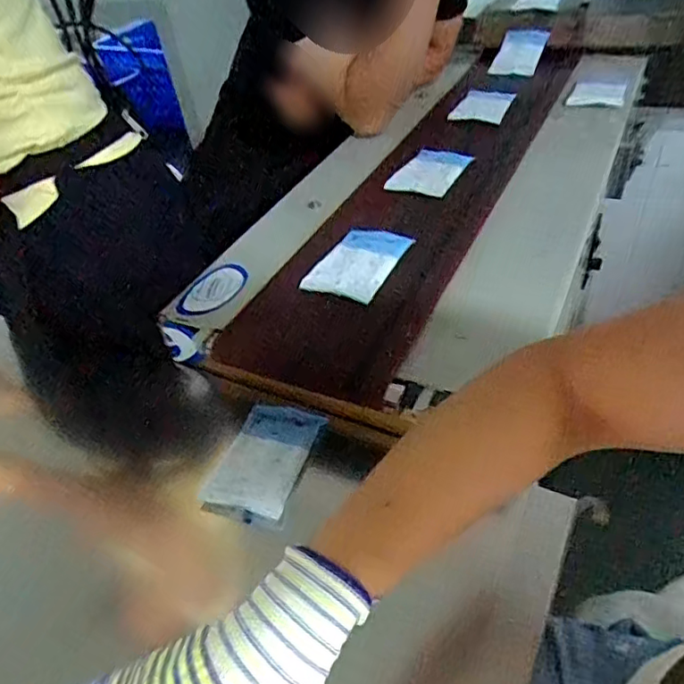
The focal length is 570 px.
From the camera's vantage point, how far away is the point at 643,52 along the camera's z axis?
43.86 inches

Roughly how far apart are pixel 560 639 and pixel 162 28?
5.165 ft

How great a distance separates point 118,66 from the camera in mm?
1565

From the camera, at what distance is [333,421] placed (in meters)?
0.63

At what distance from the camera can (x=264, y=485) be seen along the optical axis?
54.3 cm

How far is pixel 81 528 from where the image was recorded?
890 millimetres

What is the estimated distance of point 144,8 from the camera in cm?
144.3

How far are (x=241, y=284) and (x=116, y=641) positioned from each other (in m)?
0.71

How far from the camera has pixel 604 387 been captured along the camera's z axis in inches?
12.21

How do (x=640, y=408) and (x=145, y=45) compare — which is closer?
(x=640, y=408)

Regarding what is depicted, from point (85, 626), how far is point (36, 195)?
0.77 meters

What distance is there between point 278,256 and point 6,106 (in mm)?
784

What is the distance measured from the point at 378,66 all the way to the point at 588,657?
30.47 inches

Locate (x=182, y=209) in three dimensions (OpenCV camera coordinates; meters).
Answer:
(-0.223, -0.185, 0.797)

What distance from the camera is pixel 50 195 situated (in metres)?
0.56

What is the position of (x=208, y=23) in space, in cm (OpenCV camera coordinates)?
(-32.0, -76.2, 136.5)

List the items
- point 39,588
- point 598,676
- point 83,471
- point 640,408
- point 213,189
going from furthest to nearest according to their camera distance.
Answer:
point 213,189 > point 39,588 > point 83,471 > point 598,676 > point 640,408

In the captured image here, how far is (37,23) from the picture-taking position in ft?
1.75

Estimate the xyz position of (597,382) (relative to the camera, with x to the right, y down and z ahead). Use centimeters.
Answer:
(14.0, 2.2, 31.2)

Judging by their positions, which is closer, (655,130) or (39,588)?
(39,588)

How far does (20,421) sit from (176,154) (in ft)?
3.71

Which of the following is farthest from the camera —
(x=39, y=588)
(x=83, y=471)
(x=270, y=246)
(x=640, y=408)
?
(x=270, y=246)

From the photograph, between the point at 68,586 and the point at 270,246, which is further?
the point at 270,246
